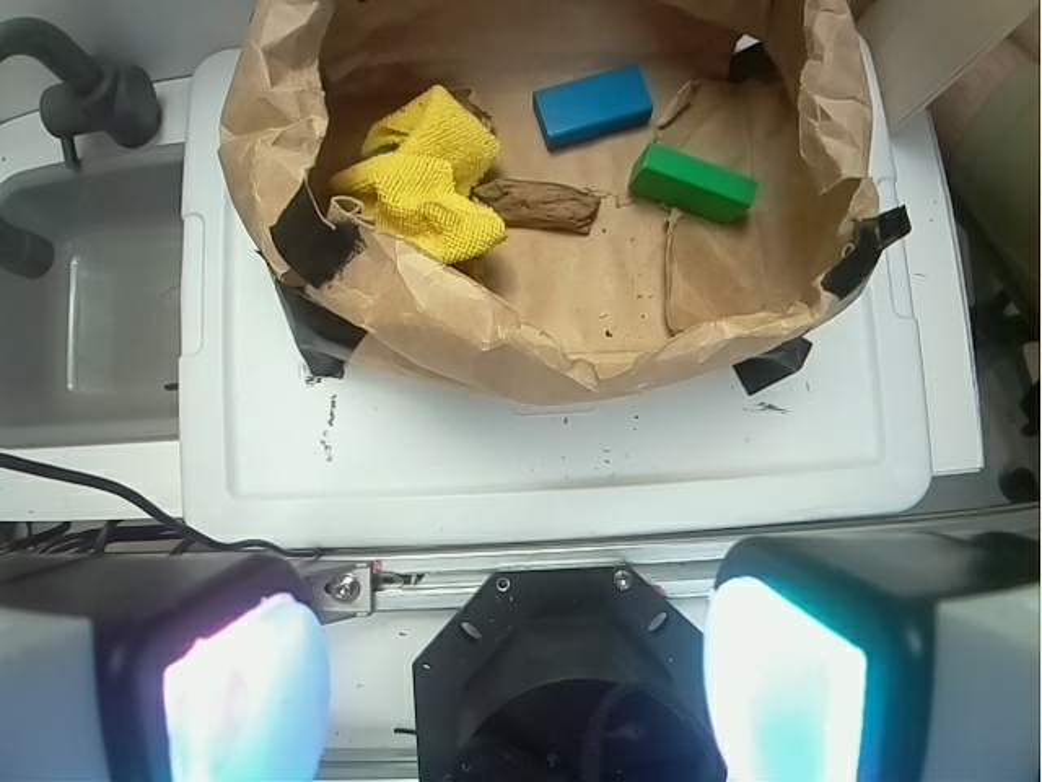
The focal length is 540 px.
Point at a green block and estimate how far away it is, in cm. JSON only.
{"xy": [671, 178], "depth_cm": 26.5}
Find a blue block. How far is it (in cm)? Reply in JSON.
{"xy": [603, 105], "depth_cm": 28.6}
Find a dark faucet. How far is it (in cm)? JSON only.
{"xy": [100, 96], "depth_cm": 28.4}
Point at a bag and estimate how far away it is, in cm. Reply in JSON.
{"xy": [663, 297], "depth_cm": 29.0}
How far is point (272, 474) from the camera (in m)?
0.287
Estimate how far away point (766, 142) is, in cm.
28.3
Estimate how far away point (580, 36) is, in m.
0.287
